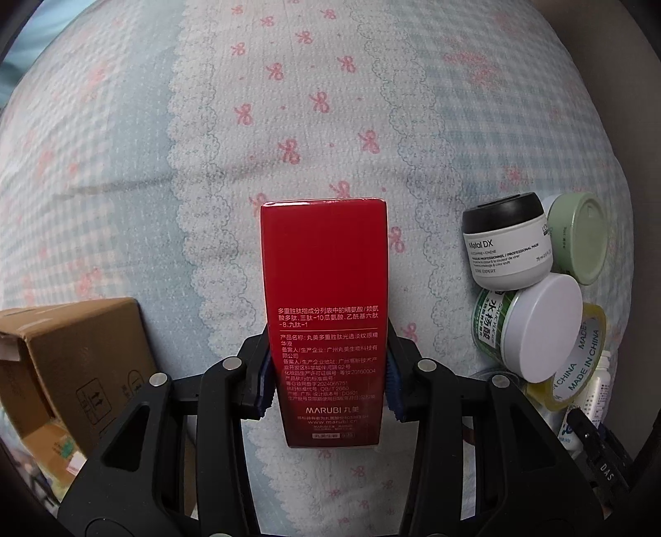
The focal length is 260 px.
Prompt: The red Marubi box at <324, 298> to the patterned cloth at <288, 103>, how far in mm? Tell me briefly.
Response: Roughly 125 mm in a straight line.

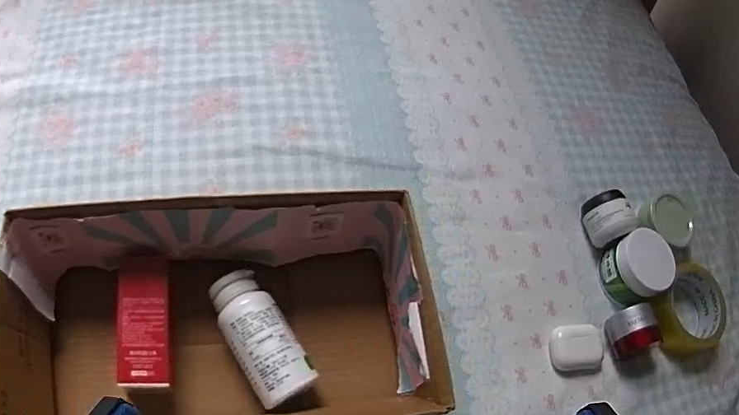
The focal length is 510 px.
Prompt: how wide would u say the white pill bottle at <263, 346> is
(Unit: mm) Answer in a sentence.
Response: It's about 48 mm across.

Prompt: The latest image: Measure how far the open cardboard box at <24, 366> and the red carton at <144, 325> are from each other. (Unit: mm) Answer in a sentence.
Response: The distance is about 103 mm.

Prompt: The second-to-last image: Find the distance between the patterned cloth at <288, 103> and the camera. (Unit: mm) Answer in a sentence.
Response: It's about 137 mm away.

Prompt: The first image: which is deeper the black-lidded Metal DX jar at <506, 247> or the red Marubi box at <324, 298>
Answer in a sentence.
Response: The black-lidded Metal DX jar is more distant.

